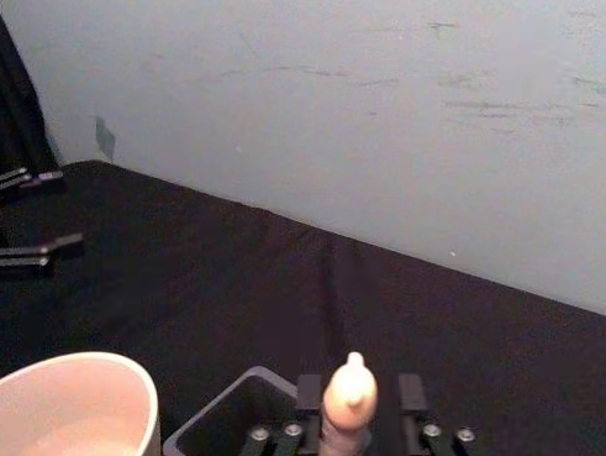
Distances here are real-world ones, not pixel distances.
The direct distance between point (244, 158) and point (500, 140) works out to 325 millimeters.
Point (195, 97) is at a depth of 617 millimeters.
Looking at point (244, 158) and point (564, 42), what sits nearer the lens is point (564, 42).
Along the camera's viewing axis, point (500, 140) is 378 millimeters out.
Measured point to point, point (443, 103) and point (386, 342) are 202 millimeters apart.
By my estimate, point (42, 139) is 971 millimeters from the camera.
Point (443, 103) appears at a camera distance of 397 millimeters.
